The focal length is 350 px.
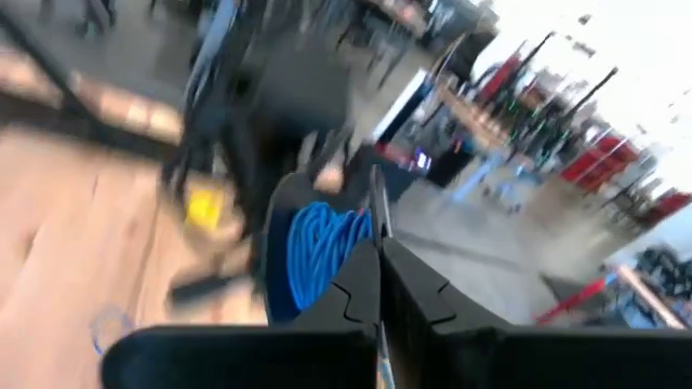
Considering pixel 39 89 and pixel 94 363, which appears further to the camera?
pixel 39 89

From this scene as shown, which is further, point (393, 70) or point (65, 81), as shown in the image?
point (393, 70)

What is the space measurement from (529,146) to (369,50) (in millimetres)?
2419

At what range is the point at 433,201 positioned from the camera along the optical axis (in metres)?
3.42

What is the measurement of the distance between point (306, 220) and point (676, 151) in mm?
6085

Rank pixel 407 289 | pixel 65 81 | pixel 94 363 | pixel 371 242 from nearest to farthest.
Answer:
pixel 407 289 < pixel 371 242 < pixel 94 363 < pixel 65 81

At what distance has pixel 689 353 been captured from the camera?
34 mm

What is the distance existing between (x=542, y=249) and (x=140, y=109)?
4.45 metres

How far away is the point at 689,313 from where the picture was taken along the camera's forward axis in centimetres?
228.9

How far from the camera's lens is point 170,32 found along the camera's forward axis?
283.5 centimetres

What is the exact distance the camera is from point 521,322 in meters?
2.64

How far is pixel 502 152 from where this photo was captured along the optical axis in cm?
312.4

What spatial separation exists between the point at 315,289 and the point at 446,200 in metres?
3.66

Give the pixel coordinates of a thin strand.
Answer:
(324,251)

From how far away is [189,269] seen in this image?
0.54 meters

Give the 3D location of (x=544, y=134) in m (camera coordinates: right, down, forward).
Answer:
(2.062, -0.588, 3.575)

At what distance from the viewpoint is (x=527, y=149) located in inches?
142.71

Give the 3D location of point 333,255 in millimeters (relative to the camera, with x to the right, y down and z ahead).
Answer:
(-4, 22, 122)
